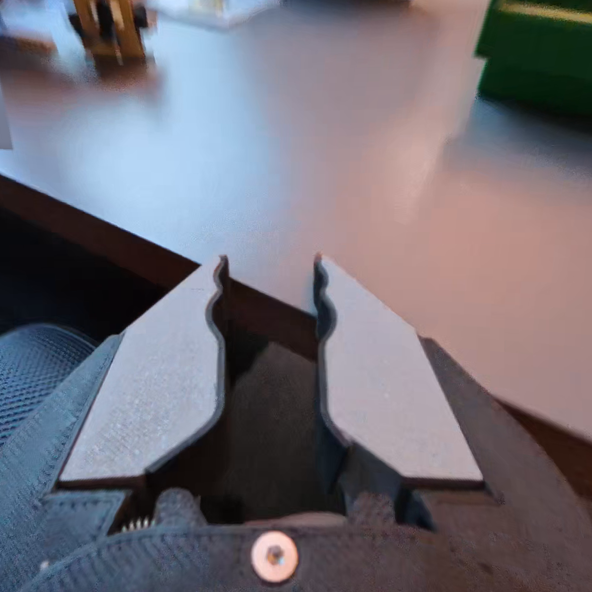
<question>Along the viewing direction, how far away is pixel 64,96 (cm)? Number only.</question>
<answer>24.8</answer>
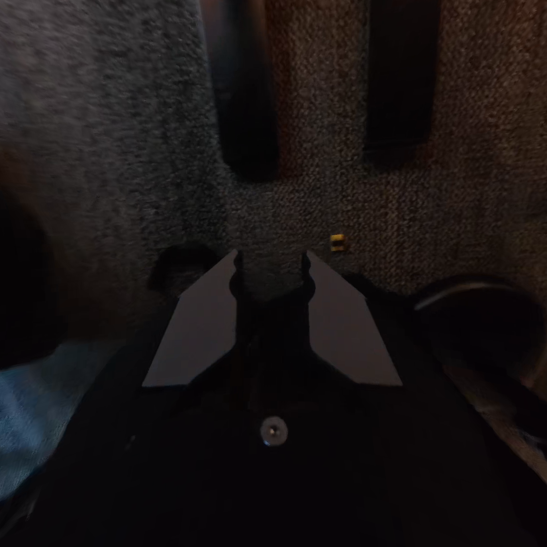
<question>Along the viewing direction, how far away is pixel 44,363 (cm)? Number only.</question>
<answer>44.4</answer>
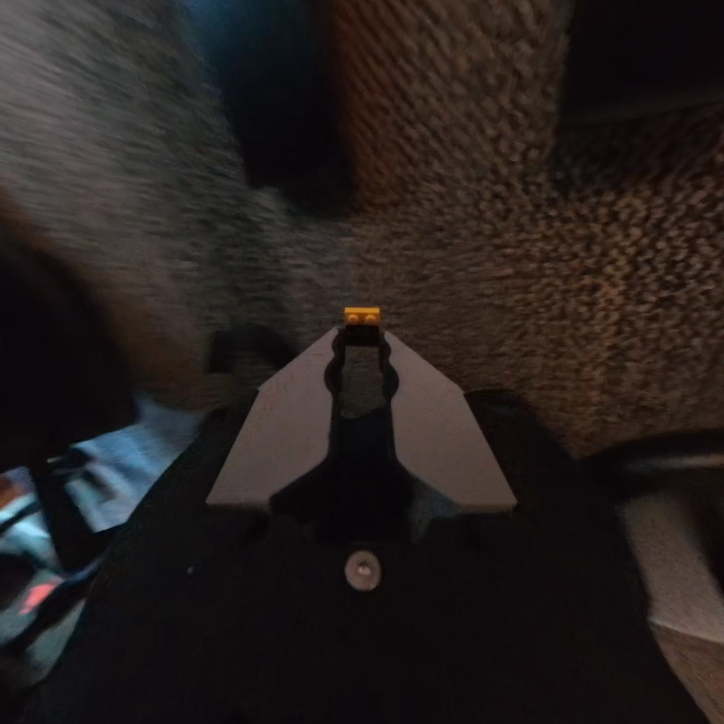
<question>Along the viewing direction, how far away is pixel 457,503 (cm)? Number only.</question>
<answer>6.4</answer>
